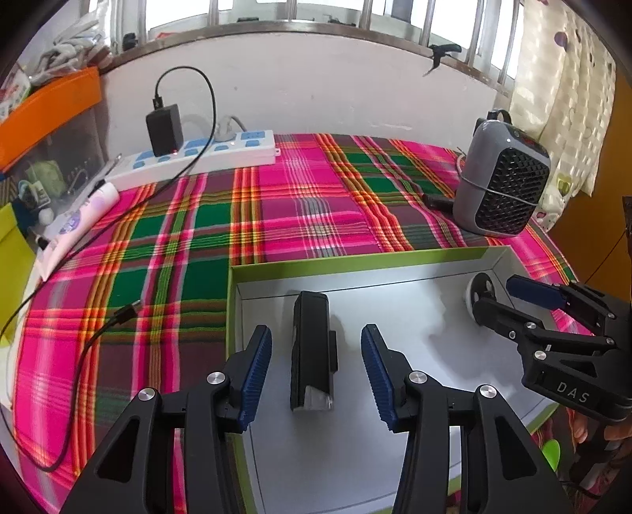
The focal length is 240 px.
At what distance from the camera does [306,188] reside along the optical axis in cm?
25.5

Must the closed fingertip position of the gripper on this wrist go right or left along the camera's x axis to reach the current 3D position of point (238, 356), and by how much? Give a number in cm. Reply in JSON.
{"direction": "left", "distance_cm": 3.1}

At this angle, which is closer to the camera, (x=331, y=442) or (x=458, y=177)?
(x=331, y=442)

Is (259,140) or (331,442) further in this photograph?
(259,140)

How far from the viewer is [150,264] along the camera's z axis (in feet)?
0.566

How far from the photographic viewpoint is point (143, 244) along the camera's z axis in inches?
7.34

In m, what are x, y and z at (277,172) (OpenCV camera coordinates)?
(-0.047, -0.115, 0.273)

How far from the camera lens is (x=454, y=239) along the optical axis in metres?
0.225

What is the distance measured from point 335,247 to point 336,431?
0.450 ft

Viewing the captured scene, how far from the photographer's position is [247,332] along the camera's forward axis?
14.5 cm

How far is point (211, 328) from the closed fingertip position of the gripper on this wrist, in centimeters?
6.9

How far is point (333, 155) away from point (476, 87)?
17.78 inches

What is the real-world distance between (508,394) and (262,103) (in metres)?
0.522

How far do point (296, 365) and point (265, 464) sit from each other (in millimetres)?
60

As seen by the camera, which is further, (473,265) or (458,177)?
(458,177)

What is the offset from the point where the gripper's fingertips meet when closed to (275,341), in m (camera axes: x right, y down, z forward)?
(-0.025, 0.010, 0.013)

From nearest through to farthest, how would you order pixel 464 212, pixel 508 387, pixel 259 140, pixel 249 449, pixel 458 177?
pixel 249 449 → pixel 508 387 → pixel 464 212 → pixel 259 140 → pixel 458 177

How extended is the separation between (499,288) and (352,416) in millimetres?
181

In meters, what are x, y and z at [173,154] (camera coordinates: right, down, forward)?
(-0.188, -0.150, 0.255)

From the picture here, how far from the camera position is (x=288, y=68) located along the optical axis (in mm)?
319

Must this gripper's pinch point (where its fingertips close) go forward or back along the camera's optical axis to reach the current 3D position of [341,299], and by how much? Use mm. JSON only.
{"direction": "forward", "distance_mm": 35}

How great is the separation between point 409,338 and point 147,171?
0.342 metres

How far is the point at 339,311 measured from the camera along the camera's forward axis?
160 mm

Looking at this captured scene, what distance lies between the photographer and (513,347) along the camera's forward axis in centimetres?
14.6

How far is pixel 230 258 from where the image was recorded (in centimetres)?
18.2

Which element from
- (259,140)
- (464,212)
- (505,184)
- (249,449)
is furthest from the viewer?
(259,140)

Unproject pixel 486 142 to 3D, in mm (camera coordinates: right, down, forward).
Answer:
(157, -117, 162)
